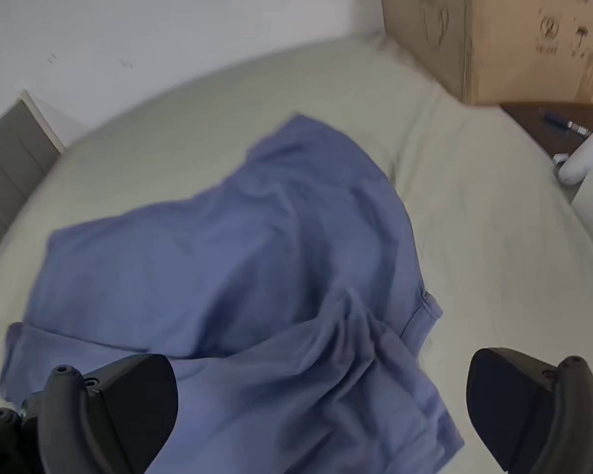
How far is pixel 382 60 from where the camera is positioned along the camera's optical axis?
537 millimetres

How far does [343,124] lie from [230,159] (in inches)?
7.11

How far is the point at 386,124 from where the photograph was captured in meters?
0.367

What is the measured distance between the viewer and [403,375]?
0.558ft

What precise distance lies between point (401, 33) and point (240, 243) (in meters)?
0.700

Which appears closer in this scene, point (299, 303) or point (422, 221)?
point (299, 303)

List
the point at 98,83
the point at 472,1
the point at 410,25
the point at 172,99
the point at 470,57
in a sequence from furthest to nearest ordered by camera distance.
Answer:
the point at 98,83 > the point at 172,99 > the point at 410,25 > the point at 470,57 > the point at 472,1

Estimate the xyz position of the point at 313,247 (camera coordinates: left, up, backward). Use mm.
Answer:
(-16, -10, -249)

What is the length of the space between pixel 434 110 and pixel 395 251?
284 millimetres

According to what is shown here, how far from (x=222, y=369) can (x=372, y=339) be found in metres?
0.113

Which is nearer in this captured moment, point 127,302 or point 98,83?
point 127,302

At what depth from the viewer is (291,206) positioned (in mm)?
278

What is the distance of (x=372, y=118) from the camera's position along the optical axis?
38.6 centimetres

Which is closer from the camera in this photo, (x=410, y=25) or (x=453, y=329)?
(x=453, y=329)

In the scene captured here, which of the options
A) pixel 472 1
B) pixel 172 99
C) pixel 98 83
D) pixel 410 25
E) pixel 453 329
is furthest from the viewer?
pixel 98 83

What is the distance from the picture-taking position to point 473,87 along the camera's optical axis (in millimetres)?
334

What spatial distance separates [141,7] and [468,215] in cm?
111.6

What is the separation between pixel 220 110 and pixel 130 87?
2.170ft

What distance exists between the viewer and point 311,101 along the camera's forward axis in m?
0.468

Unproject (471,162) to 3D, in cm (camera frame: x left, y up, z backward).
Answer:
(-20.7, 8.8, -28.2)

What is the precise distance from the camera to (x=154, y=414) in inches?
2.77

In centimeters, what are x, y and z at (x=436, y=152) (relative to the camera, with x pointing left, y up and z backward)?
(-17.3, 10.4, -30.6)

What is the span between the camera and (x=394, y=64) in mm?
508
